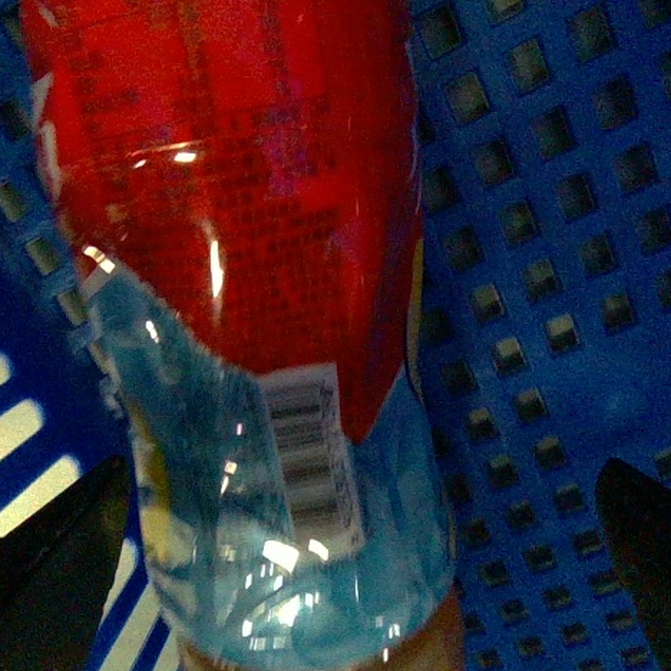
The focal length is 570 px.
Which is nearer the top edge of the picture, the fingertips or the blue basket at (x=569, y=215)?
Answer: The blue basket at (x=569, y=215).
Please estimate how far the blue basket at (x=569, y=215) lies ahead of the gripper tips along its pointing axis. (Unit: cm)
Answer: 4.5 cm.
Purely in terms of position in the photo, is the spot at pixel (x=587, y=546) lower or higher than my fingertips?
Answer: Lower.
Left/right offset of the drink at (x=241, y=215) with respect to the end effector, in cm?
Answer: Left: 1.7 cm.
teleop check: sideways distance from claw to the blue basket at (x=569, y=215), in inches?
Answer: Right: 1.9 in.
